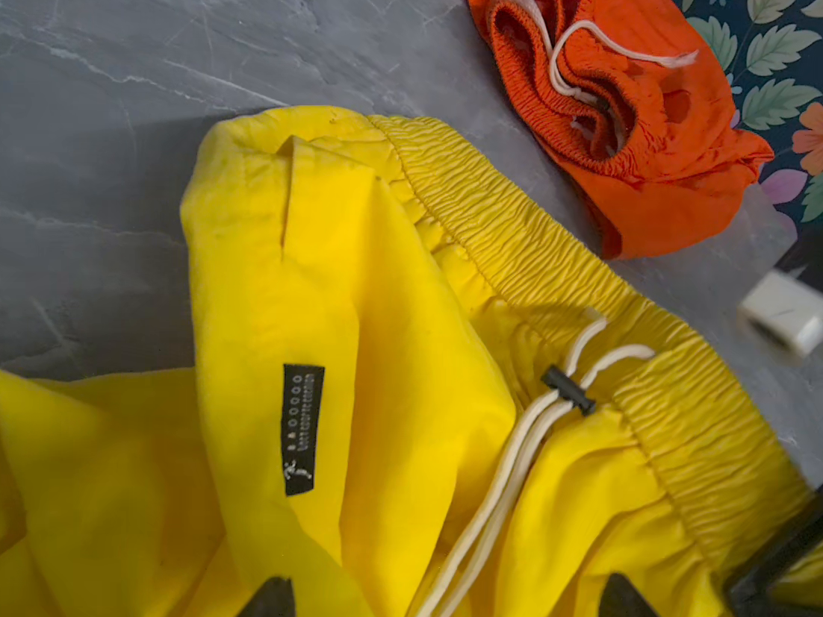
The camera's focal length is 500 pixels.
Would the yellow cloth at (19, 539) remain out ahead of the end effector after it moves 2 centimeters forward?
Yes.

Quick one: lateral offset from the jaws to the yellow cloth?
Left 13.6 centimeters.

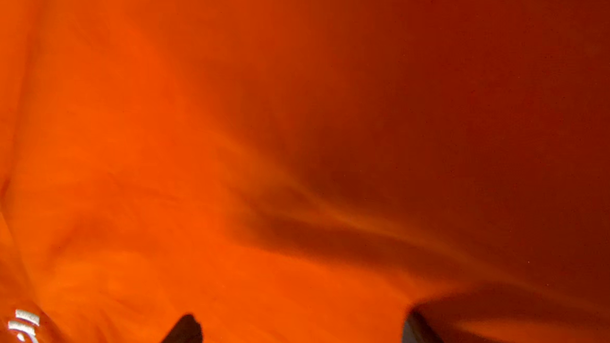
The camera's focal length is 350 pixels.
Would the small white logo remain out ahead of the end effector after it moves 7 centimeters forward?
Yes.

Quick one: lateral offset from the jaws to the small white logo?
Left 19.6 centimeters.

